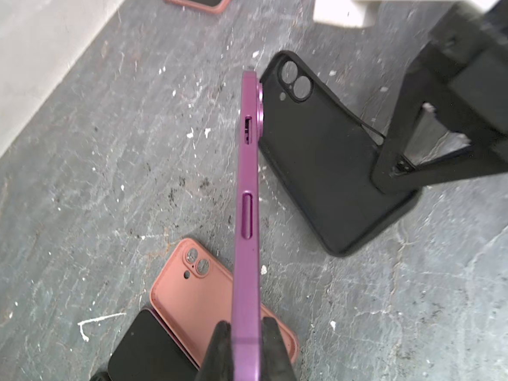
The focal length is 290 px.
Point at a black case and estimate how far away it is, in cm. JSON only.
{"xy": [317, 146], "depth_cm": 22.0}
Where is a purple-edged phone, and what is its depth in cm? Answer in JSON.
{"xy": [245, 333], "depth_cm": 7.2}
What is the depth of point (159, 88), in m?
0.416
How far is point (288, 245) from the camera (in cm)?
26.9
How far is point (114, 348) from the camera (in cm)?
30.6
